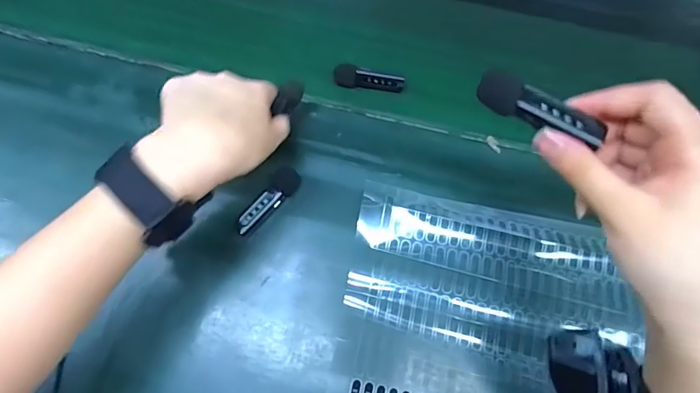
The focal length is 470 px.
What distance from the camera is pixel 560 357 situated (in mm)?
253

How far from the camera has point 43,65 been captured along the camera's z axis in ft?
1.381

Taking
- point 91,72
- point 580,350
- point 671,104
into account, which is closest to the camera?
point 671,104

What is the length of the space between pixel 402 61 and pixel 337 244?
0.258 metres

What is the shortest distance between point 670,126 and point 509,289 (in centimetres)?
18.5

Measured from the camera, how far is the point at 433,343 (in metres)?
0.355

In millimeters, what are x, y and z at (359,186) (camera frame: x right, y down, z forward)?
(8, -8, 380)

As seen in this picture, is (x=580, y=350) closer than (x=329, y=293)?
Yes

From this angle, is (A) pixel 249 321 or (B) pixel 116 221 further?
(A) pixel 249 321

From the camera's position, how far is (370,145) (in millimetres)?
403

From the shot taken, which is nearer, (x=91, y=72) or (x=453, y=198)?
(x=453, y=198)

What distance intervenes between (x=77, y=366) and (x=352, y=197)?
0.236 m

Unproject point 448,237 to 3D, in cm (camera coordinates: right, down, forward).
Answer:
(7.6, 3.1, 36.5)

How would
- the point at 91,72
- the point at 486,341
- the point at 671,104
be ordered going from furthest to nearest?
the point at 91,72, the point at 486,341, the point at 671,104

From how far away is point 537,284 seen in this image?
0.355 meters

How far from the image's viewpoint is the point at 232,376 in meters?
0.350

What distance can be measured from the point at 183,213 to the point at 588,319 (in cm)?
28.9

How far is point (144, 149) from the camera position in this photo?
26.5 centimetres

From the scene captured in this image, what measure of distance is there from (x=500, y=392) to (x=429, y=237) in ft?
0.391

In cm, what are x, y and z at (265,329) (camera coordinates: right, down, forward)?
(-6.4, 9.9, 36.0)

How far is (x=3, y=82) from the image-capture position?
0.421 metres

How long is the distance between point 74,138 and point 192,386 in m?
0.233

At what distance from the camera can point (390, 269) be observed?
1.201 feet
